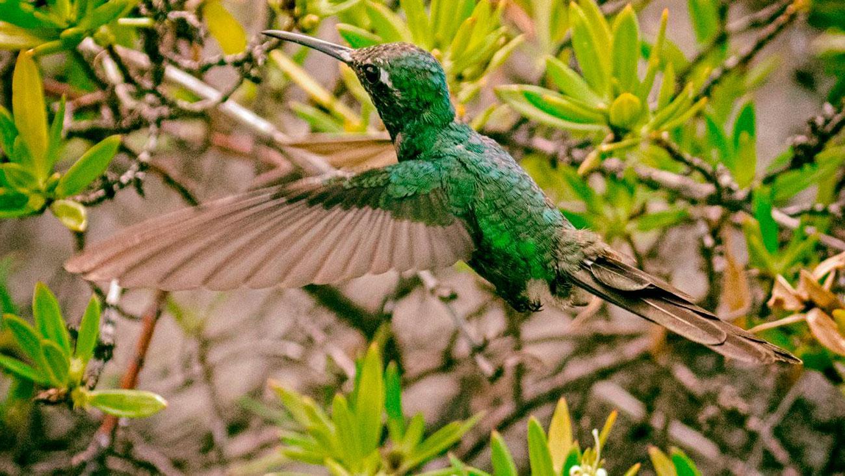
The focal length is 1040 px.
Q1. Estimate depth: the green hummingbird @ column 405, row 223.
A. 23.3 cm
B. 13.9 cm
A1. B.

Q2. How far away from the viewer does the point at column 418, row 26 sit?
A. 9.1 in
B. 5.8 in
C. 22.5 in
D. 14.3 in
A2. B.

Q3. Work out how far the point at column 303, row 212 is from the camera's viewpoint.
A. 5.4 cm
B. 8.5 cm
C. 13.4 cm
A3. C.

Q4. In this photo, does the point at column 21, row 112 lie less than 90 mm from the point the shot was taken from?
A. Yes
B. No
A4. B.

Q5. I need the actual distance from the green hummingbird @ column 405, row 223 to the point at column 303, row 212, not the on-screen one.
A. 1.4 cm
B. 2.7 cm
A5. A.

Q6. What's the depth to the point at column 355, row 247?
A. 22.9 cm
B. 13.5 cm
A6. B.

